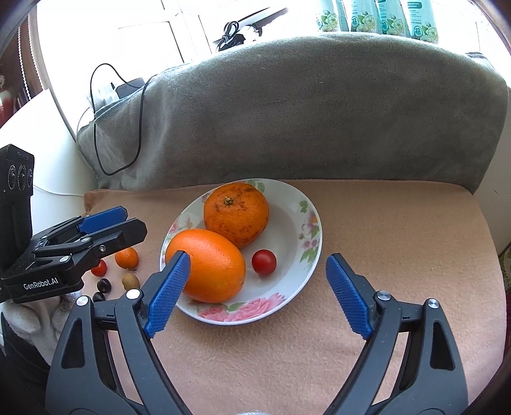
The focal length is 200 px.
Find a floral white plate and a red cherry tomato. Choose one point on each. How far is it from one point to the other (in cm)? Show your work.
Floral white plate: pixel (293, 234), depth ≈ 19.8 cm
Red cherry tomato: pixel (263, 260), depth ≈ 16.9 cm
Difference in the image plane ≈ 3.7 cm
Depth difference = 19.8 − 16.9 = 2.9 cm
Total distance = √(difference in the image plane² + depth difference²) = √(3.7² + 2.9²) = 4.7 cm
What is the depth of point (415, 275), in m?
0.13
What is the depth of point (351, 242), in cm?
18.5
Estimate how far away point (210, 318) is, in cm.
14.2
